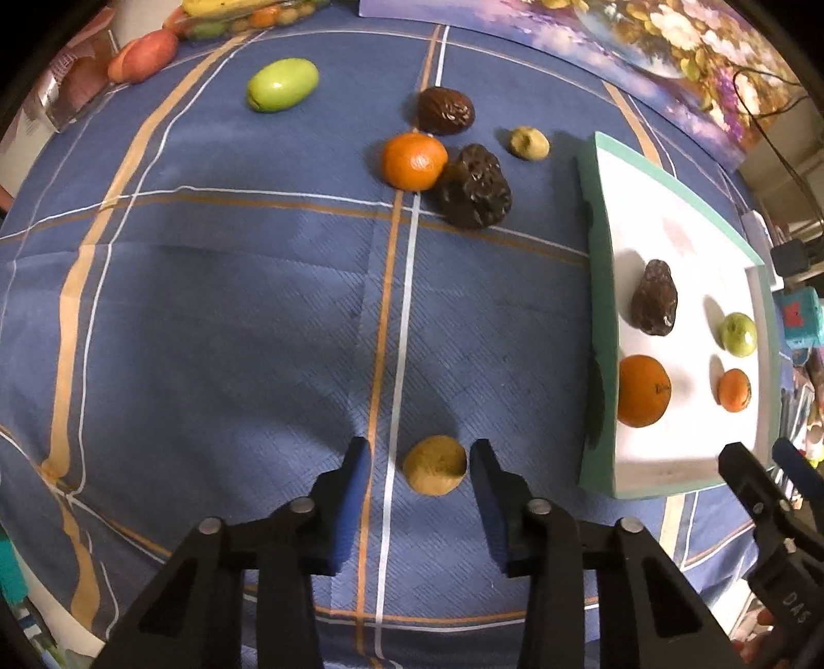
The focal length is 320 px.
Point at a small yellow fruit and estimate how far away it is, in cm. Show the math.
Position in the image: (436, 463)
Opposite edges: (407, 482), (464, 450)
Size in the image = √((464 - 407)² + (482 - 450)²) = 65 px
True size ≈ 2.6 cm
Depth = focal length × true size / size in the image = 320 × 2.6 / 65 = 12.8 cm
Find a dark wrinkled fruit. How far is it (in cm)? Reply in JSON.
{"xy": [653, 305], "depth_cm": 13.6}
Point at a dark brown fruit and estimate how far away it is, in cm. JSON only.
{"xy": [444, 110], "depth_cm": 13.9}
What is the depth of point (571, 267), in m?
0.160
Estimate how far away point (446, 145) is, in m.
0.161
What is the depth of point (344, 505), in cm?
8.0
